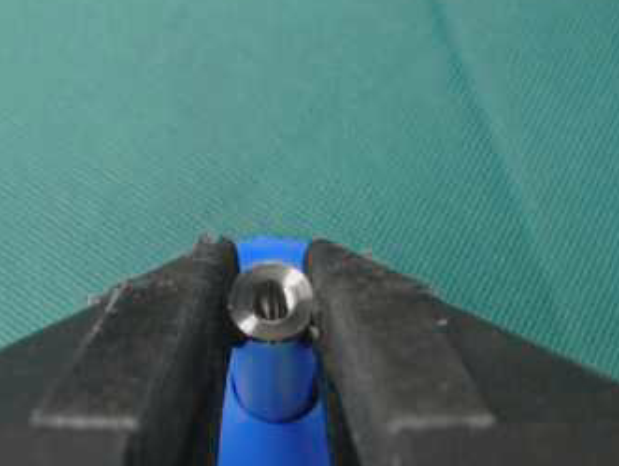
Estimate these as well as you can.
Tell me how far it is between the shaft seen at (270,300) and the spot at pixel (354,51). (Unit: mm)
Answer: 141 millimeters
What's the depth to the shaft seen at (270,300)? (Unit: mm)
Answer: 137 millimeters
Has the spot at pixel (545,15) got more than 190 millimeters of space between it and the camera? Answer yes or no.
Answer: Yes
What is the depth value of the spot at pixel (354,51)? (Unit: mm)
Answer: 269 millimeters
